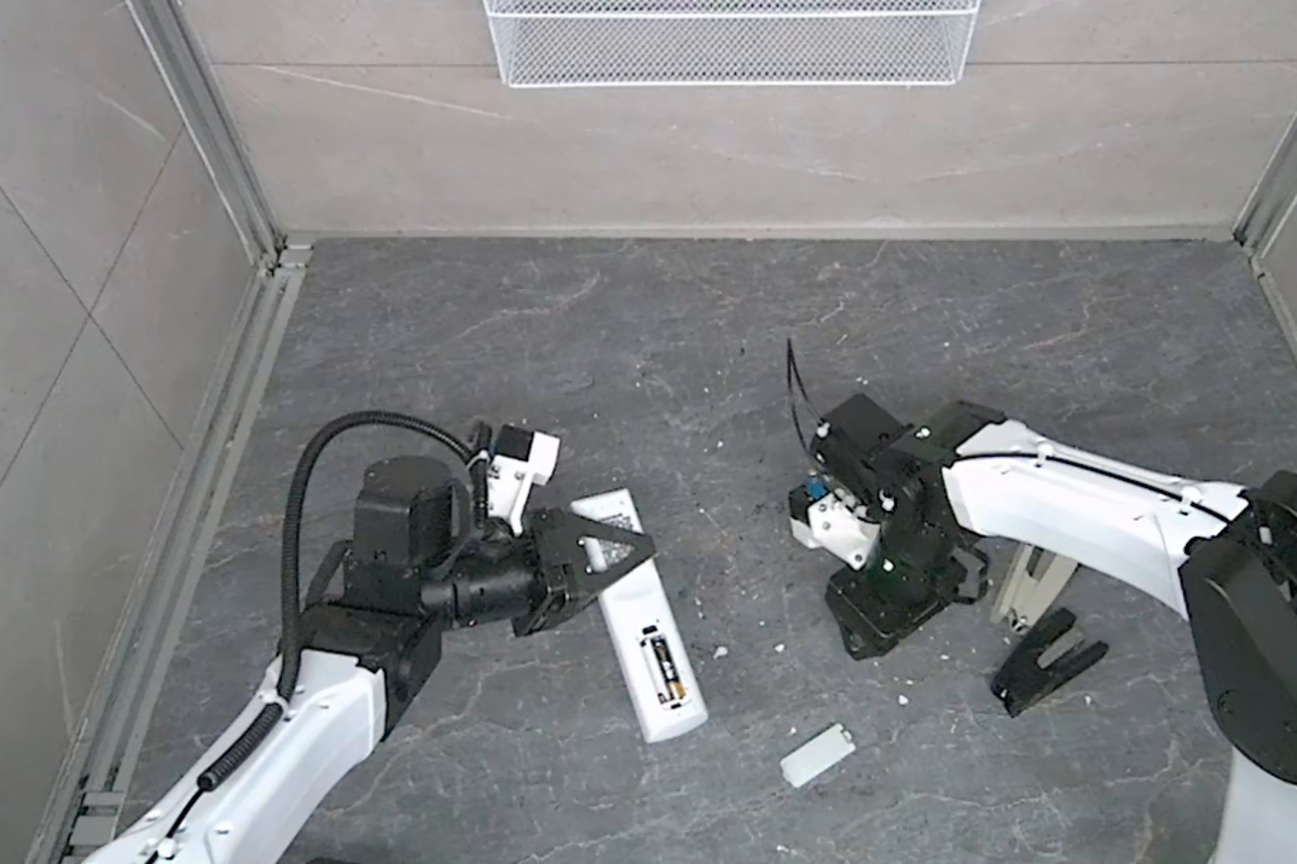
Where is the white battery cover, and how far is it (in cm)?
(812, 757), 85.2 cm
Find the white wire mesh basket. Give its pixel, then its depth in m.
(669, 9), 0.952 m
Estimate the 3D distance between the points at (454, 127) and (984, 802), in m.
0.85
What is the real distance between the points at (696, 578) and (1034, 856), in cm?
35.3
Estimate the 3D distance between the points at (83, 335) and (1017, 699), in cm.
87.1
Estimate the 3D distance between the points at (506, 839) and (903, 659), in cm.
35.9
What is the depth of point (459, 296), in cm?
117.4
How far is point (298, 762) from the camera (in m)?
0.52
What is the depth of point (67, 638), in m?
0.90
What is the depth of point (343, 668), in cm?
58.9
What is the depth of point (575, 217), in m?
1.25
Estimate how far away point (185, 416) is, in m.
1.11
